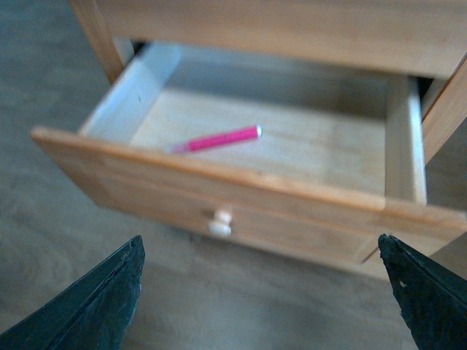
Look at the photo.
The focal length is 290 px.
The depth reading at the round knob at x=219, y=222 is 28.5 cm.
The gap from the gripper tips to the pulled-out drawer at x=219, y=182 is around 13.9 cm.
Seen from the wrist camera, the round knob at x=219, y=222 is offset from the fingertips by 2.3 cm to the left.
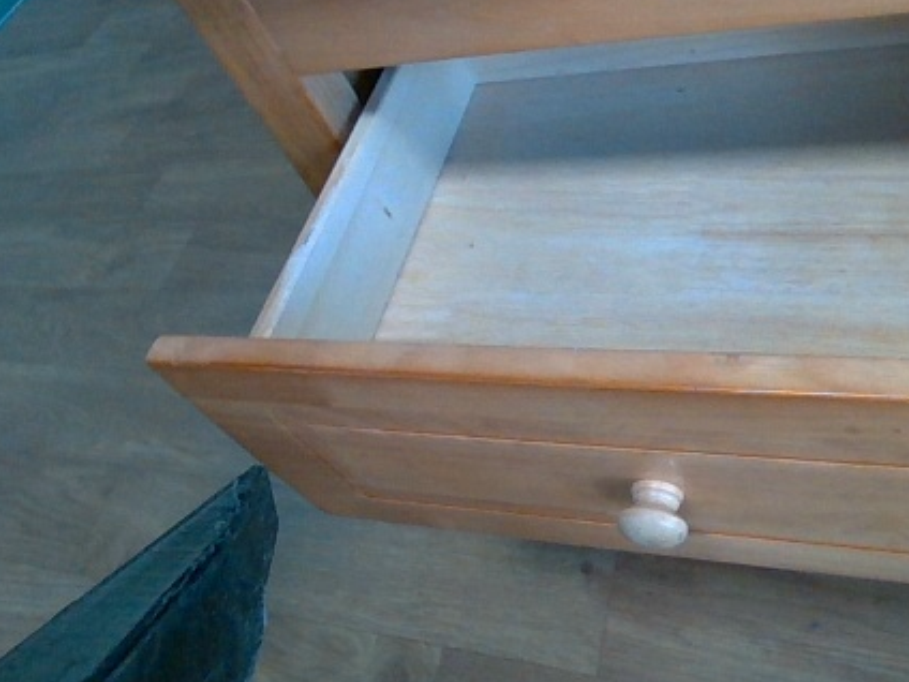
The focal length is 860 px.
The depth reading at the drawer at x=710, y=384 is 24.3 cm.
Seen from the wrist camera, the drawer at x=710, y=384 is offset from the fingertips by 4.0 cm to the right.
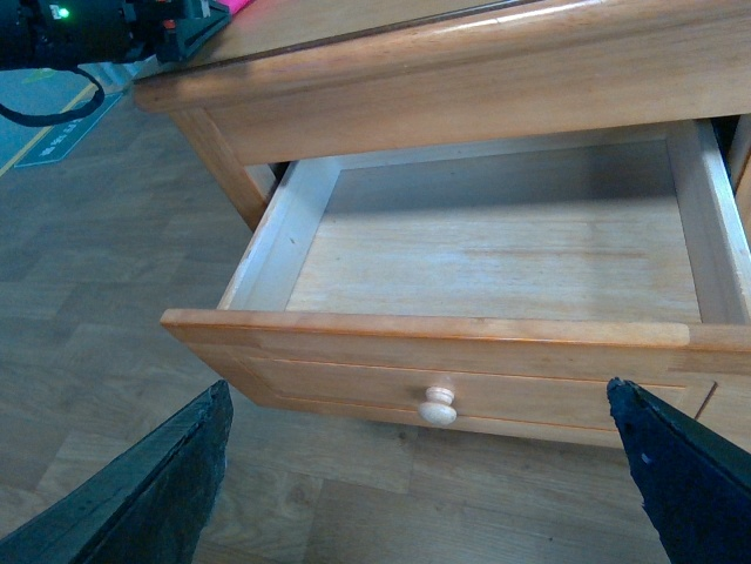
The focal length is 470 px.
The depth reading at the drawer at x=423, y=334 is 25.2 cm.
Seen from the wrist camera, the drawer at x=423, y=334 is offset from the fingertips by 1.7 cm to the right.
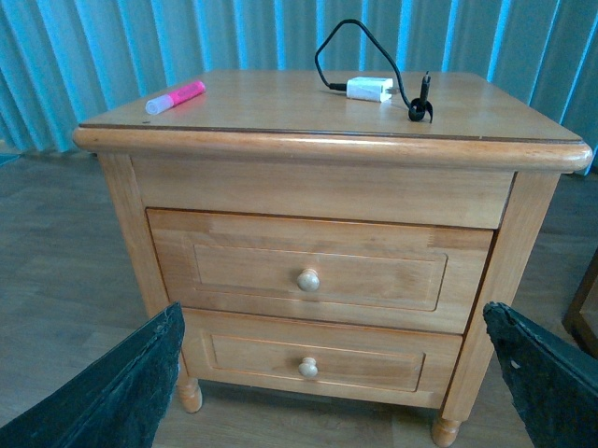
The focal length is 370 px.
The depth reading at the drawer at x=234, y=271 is 44.2 cm.
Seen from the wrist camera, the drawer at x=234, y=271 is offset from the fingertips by 8.7 cm to the left.
